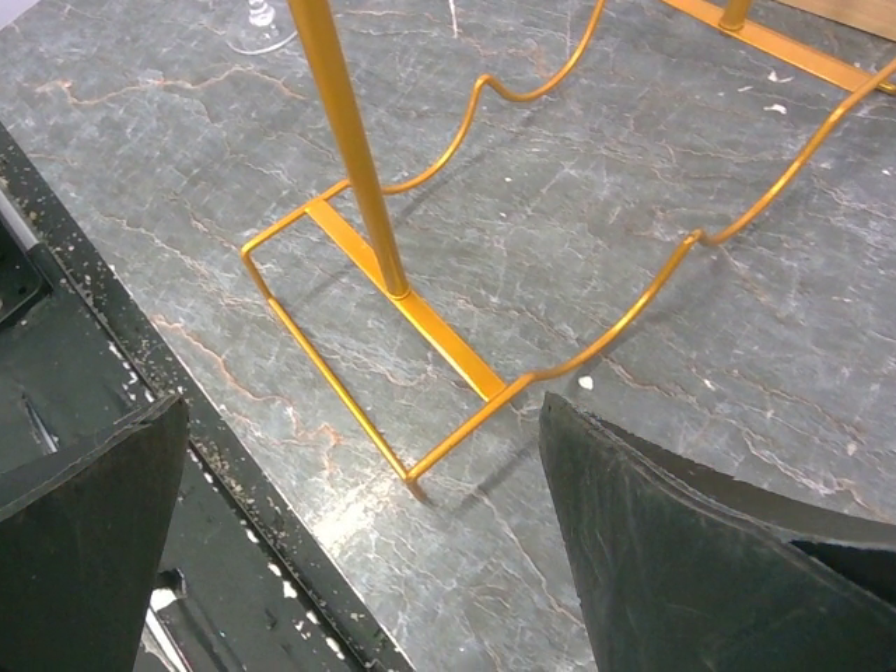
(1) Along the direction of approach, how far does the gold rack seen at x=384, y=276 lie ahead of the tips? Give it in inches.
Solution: About 4.5 inches.
